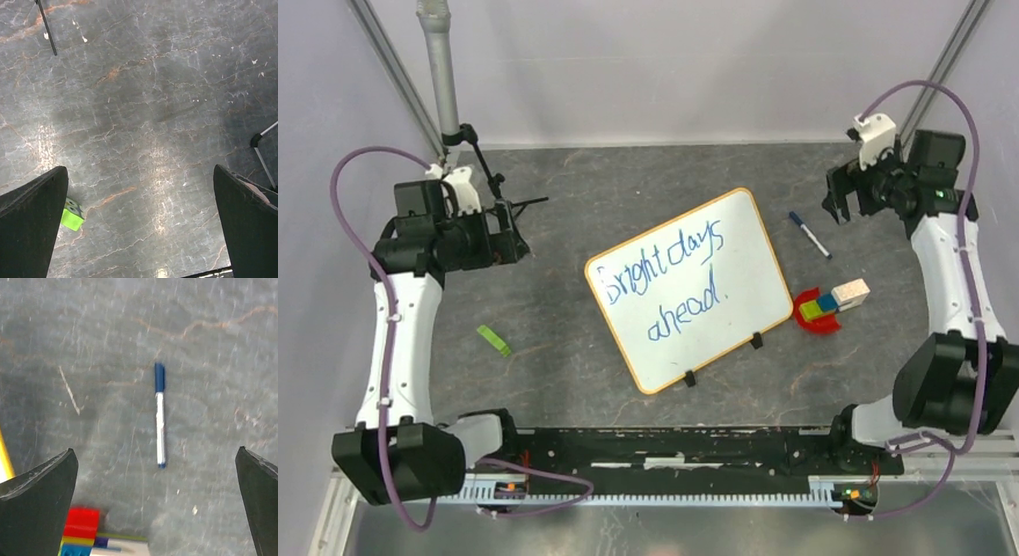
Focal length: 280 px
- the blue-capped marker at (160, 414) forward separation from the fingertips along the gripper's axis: 6.6 inches
